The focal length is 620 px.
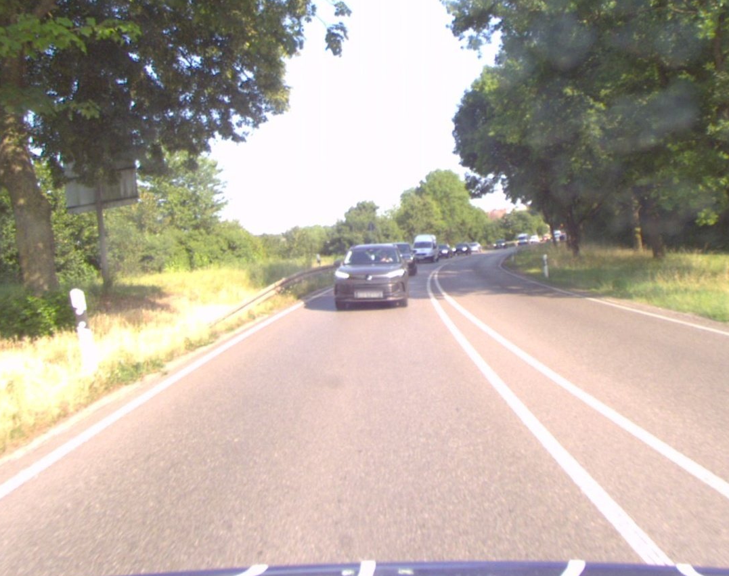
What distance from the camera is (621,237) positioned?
6595 centimetres

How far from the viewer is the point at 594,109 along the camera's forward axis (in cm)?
2663

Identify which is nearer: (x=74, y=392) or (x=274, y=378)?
(x=74, y=392)

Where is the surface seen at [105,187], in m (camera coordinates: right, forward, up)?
(-6.71, 15.88, 2.63)

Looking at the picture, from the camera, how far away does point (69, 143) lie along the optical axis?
12300 mm

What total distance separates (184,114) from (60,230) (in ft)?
57.8

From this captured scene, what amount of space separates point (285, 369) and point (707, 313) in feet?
30.5

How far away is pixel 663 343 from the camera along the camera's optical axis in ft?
31.7

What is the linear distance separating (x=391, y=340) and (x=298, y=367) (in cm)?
251

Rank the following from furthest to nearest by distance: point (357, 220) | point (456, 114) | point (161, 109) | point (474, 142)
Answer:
1. point (357, 220)
2. point (456, 114)
3. point (474, 142)
4. point (161, 109)

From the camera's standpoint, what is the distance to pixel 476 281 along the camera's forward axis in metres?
25.0

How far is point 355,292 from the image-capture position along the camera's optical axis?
14925 mm

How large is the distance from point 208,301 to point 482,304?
756 cm

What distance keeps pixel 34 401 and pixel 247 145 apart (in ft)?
25.4

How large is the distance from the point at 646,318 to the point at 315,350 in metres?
7.02

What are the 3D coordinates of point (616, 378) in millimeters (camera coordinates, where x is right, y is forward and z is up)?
(3035, 7469, -1066)

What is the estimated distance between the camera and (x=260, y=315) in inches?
596

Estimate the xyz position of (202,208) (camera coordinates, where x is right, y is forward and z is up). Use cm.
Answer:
(-1052, 3984, 518)

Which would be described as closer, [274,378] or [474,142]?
[274,378]

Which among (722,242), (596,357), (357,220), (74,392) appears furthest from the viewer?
(357,220)

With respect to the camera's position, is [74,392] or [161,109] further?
[161,109]

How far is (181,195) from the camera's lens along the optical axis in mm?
38910

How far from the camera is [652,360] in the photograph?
8350 millimetres
